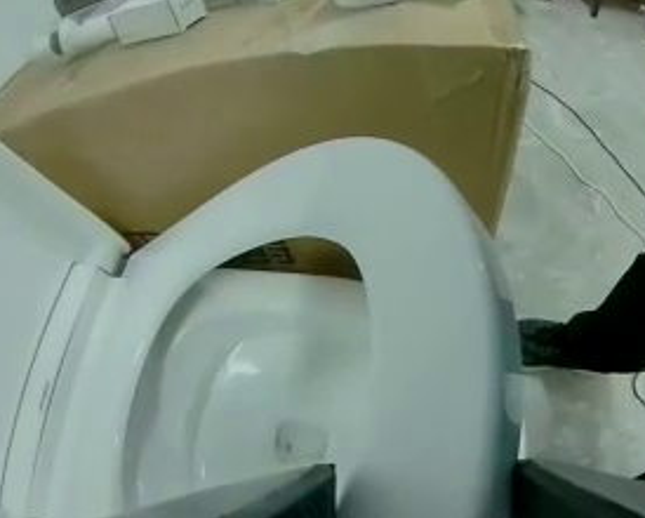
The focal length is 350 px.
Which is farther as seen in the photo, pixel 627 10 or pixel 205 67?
pixel 627 10

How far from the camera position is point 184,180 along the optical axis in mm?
392

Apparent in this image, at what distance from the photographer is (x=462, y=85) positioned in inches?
9.35

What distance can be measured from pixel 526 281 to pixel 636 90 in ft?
3.846

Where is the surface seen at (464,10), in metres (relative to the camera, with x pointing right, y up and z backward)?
(0.112, 0.223, -0.266)

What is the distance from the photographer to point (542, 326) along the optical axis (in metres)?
0.630

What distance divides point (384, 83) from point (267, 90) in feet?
0.313

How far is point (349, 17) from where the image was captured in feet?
0.998

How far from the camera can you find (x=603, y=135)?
37.73 inches

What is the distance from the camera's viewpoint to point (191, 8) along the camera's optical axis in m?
0.416

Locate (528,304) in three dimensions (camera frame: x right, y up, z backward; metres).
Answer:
(0.472, -0.102, -0.724)

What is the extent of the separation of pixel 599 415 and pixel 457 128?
2.237 feet

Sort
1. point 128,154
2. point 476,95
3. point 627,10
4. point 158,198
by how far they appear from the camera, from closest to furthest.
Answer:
point 476,95 → point 128,154 → point 158,198 → point 627,10

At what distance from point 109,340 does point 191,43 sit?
34.6 centimetres

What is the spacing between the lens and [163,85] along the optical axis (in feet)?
1.000

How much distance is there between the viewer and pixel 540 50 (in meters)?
1.339

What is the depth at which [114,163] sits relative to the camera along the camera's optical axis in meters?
0.390

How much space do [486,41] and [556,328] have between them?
2.001ft

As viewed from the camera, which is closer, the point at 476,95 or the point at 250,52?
the point at 476,95

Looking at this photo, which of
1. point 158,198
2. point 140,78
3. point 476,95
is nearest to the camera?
point 476,95

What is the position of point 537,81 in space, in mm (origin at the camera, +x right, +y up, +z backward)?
(824, 749, -1196)

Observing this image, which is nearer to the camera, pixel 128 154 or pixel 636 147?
pixel 128 154
